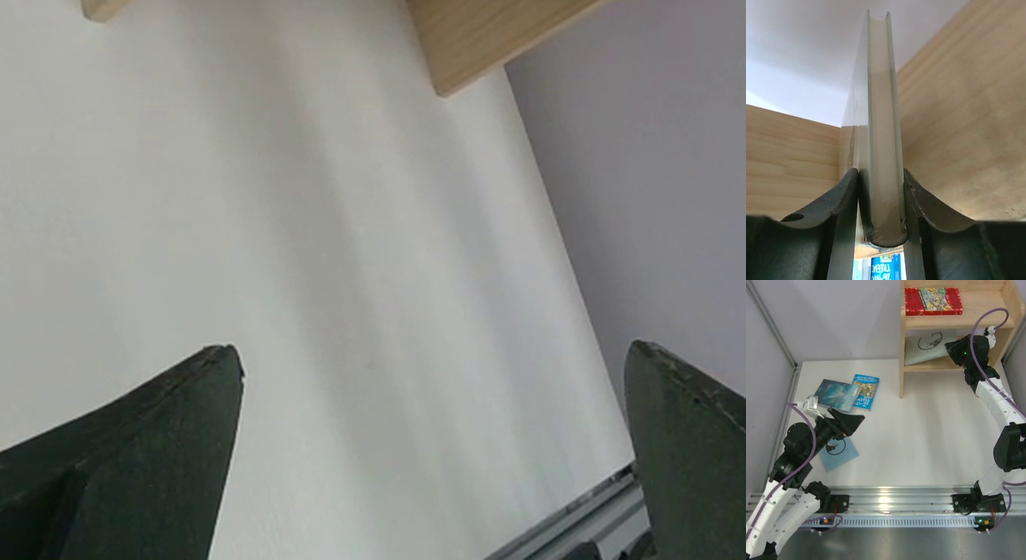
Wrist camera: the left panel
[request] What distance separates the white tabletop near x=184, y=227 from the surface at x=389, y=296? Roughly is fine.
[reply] My estimate is 19 cm.
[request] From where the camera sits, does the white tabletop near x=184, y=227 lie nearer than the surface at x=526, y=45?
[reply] Yes.
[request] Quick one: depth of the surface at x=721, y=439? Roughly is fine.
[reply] 10 cm.
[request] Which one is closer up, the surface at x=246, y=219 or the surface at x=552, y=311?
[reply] The surface at x=246, y=219 is nearer the lens.
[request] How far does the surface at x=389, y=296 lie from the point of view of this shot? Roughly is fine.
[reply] It's roughly 62 cm from the lens.
